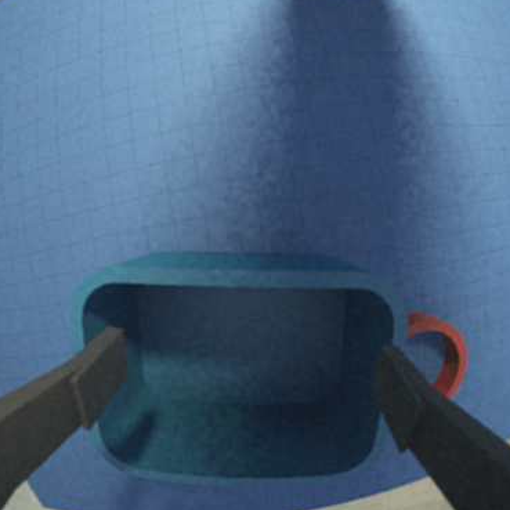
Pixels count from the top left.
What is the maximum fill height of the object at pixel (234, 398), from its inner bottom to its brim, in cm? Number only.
8.6
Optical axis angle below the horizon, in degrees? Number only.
85
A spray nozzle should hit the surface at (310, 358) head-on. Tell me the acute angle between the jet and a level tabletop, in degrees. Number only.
90
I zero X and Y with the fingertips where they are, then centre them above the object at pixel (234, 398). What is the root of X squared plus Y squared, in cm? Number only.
3.5
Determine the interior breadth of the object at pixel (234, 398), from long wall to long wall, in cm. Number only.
11.1
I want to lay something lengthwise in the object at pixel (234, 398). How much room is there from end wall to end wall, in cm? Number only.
15.3
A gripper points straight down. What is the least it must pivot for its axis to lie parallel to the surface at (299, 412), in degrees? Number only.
0
